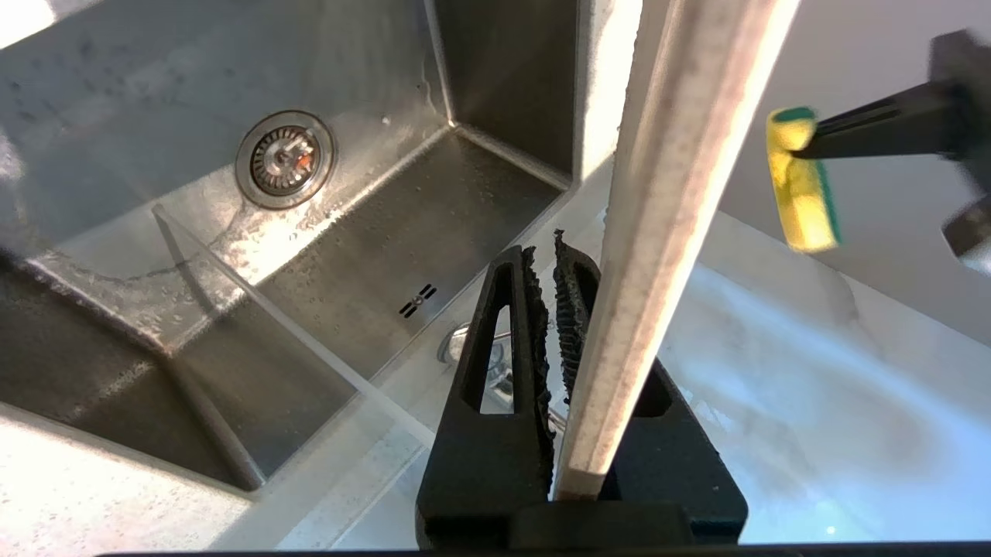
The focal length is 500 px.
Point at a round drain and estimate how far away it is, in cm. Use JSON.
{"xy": [283, 163], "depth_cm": 54.9}
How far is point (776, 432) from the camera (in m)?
0.563
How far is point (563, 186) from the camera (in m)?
0.652
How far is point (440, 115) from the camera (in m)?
0.686
